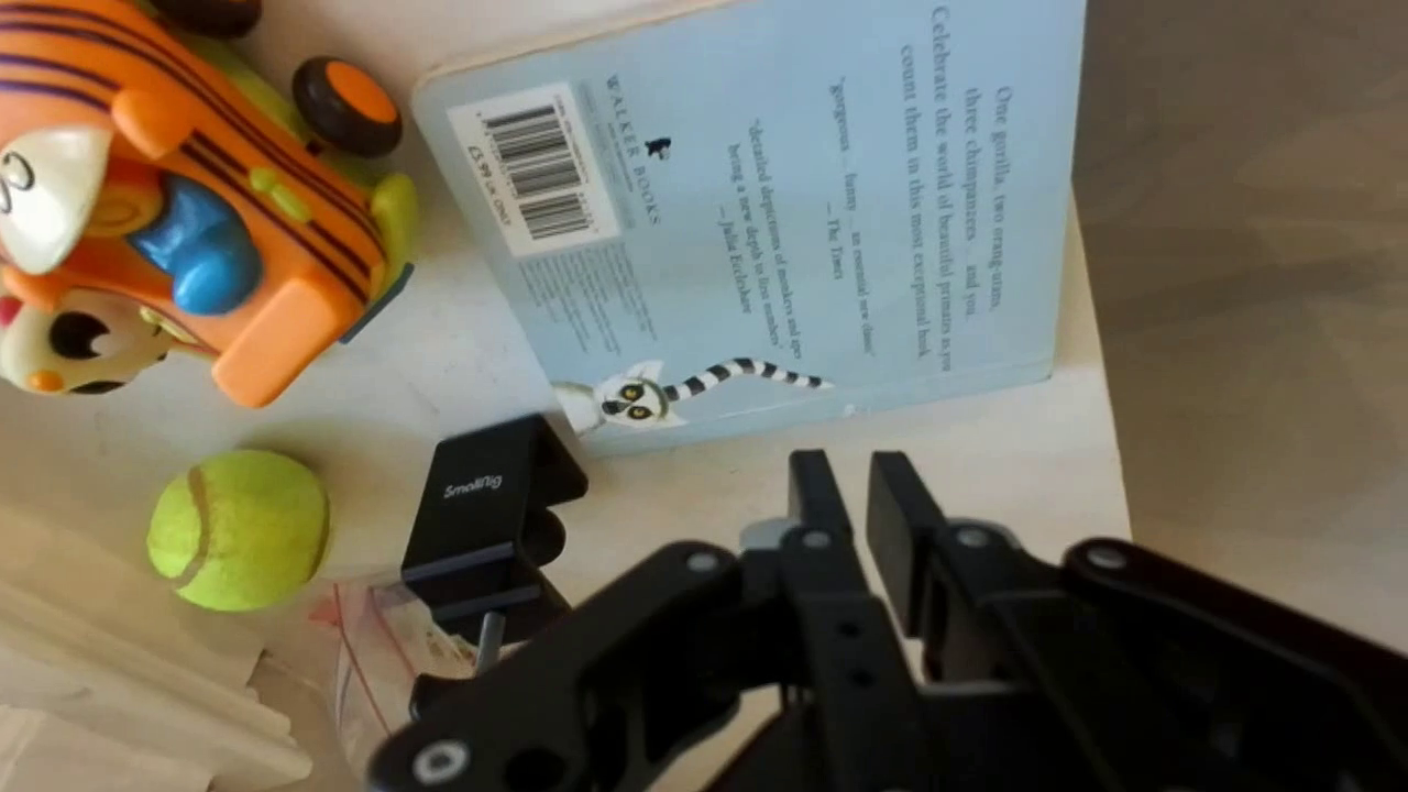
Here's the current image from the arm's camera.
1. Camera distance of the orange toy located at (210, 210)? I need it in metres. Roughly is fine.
about 0.20 metres
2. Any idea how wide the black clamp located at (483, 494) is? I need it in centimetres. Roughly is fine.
about 6 centimetres
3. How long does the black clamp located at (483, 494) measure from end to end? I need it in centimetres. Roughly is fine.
about 9 centimetres
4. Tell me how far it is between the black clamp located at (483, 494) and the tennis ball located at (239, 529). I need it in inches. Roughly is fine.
about 4 inches
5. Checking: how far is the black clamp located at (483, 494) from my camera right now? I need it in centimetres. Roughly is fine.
about 31 centimetres
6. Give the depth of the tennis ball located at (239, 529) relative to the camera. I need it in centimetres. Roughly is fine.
about 31 centimetres
